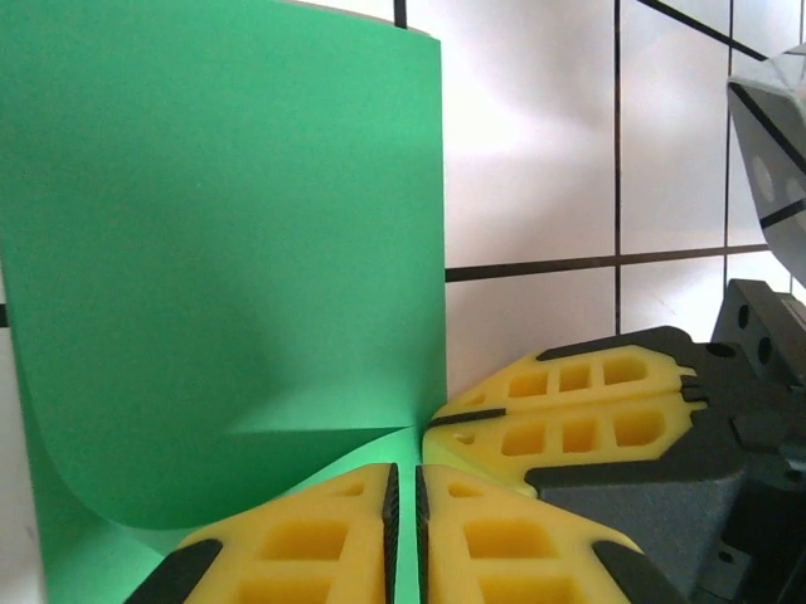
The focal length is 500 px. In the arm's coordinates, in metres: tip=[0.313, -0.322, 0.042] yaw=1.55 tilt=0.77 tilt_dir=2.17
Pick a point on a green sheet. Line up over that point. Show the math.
Green sheet: at (222, 166)
Spot straight below the gripper: (322, 442)
Offset right in the picture ≈ -0.023 m
Offset up in the picture ≈ 0.063 m
Picture right, in the arm's axes = (cos(yaw), sin(yaw)) = (cos(1.55), sin(1.55)) = (0.021, 1.000)
Picture up, in the arm's axes = (-sin(yaw), cos(yaw)) = (-1.000, 0.021)
Move = offset right · picture right + offset up · picture up = -0.023 · (0.021, 1.000) + 0.063 · (-1.000, 0.021) = (-0.063, -0.022) m
New position = tip + move = (0.313, -0.322) + (-0.063, -0.022) = (0.250, -0.344) m
Length of the move = √((-0.063)² + (-0.022)²) = 0.067 m
Lined up already (within 0.02 m)? 0.067 ≥ 0.02, so no
